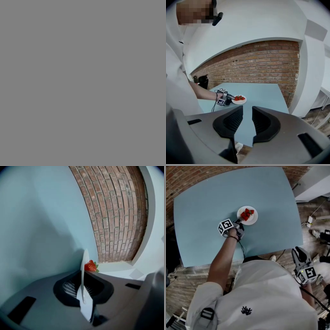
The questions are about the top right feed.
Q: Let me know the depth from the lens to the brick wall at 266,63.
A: 0.702 metres
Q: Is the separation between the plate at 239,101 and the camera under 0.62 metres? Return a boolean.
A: true
